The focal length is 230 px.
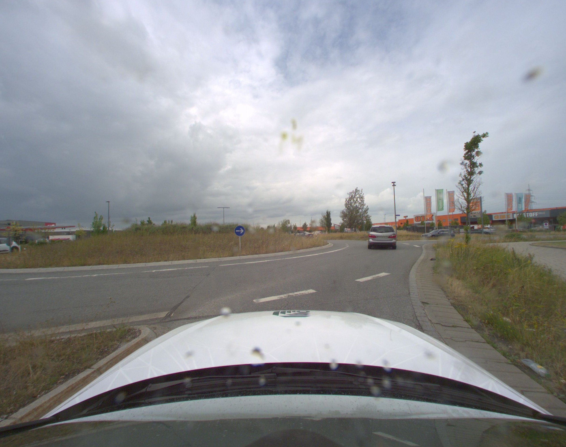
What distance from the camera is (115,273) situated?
320 inches

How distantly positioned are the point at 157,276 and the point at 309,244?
35.7 ft

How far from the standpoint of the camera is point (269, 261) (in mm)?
9869

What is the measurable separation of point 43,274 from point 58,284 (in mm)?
2979

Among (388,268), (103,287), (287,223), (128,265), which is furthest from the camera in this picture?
(287,223)

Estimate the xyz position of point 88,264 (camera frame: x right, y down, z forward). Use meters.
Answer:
(-8.34, 1.76, 9.96)

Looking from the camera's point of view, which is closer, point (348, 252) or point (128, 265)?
point (128, 265)

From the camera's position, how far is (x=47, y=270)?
30.7 ft

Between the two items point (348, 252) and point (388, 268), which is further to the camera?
point (348, 252)

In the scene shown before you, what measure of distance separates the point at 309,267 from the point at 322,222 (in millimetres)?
59318

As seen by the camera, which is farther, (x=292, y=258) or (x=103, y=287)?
(x=292, y=258)

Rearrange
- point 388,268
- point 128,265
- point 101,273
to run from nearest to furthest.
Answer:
point 388,268 < point 101,273 < point 128,265

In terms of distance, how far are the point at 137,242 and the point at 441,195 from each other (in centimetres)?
5142

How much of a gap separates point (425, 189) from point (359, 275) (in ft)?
153

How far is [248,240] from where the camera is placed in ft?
51.3

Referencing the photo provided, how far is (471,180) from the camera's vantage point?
1149cm

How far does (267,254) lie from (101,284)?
23.2 feet

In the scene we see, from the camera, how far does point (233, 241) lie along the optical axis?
14.6m

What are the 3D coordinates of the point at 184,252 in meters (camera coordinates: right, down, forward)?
(-4.99, 1.48, 11.68)

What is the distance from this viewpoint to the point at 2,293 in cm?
584

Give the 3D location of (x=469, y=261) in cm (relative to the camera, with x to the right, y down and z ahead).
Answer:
(587, 119, 700)

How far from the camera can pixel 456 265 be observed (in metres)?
6.94

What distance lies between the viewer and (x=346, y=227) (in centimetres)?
5251
